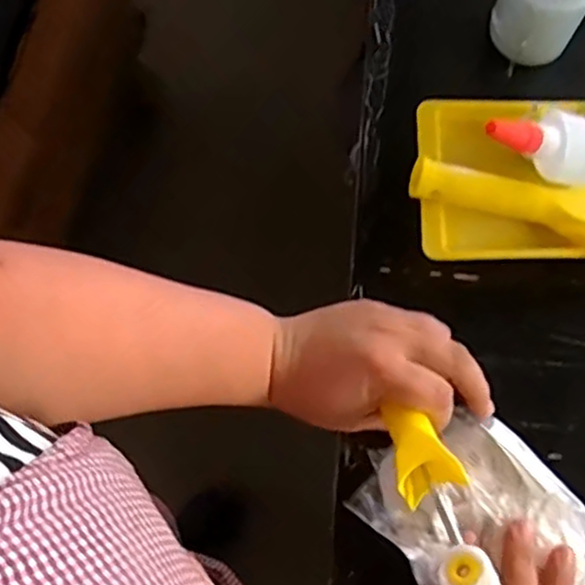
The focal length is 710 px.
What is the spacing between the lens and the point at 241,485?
4.140 ft

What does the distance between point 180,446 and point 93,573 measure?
1.046m

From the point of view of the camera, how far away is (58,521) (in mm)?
226

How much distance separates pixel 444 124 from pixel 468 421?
216 millimetres

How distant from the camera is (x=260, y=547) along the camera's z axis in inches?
49.41

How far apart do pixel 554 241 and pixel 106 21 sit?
914 mm

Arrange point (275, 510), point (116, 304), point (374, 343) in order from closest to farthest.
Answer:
point (116, 304), point (374, 343), point (275, 510)

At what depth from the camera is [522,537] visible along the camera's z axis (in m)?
0.407

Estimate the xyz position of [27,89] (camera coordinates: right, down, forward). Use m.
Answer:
(-0.336, -0.255, 0.942)

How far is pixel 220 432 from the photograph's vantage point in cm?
124.9

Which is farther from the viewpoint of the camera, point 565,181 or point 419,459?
point 565,181

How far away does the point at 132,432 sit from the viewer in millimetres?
1219

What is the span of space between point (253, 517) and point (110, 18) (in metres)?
0.872

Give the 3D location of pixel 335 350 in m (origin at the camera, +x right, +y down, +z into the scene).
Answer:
(0.026, 0.035, 0.422)

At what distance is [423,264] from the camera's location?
0.523 meters

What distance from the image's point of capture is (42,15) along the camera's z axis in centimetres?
92.3

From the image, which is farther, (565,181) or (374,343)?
(565,181)

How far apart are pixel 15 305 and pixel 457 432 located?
276 millimetres

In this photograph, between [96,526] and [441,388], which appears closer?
[96,526]

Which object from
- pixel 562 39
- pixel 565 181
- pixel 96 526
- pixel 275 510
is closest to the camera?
pixel 96 526

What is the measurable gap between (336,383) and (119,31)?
1.021 metres

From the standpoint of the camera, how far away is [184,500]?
1256mm

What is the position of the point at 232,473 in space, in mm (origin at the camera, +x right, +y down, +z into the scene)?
(-107, 325, 1259)
